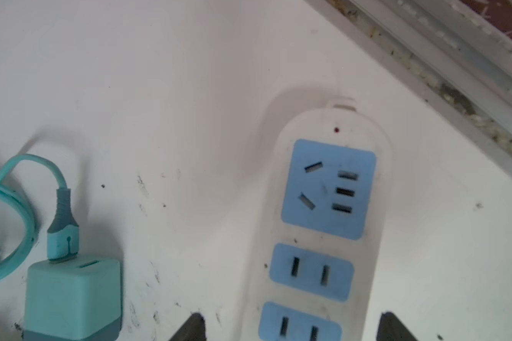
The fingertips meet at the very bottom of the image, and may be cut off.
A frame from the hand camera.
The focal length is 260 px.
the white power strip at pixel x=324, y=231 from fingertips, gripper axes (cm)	1.4 to the right, then 2.1 up, then 2.4 forward
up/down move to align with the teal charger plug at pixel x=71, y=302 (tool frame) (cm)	2.6 down
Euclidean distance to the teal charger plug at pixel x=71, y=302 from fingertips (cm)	12.1
